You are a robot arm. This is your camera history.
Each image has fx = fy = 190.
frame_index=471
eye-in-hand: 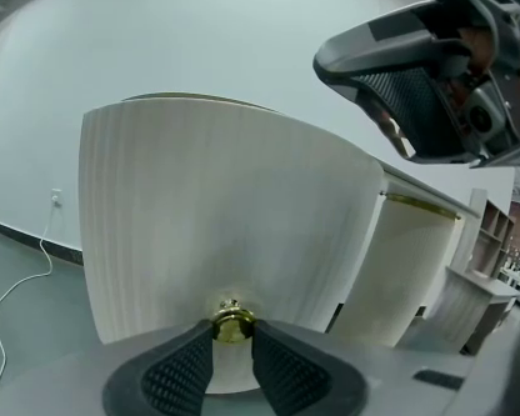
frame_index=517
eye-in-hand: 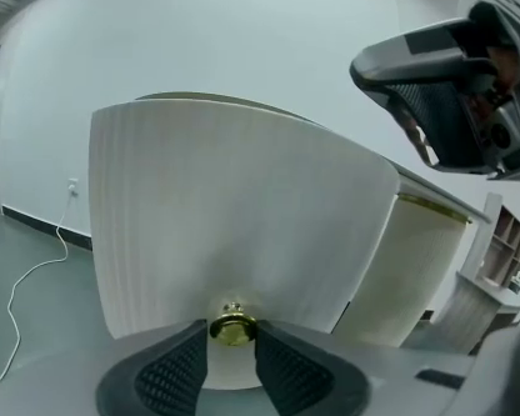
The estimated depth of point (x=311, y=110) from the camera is 853 millimeters.
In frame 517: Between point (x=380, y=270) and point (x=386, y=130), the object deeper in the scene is point (x=386, y=130).
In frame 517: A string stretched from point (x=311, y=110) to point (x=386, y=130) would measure 406 millimeters.
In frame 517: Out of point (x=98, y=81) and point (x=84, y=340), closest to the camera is point (x=84, y=340).
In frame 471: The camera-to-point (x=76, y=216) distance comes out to 820 millimeters.
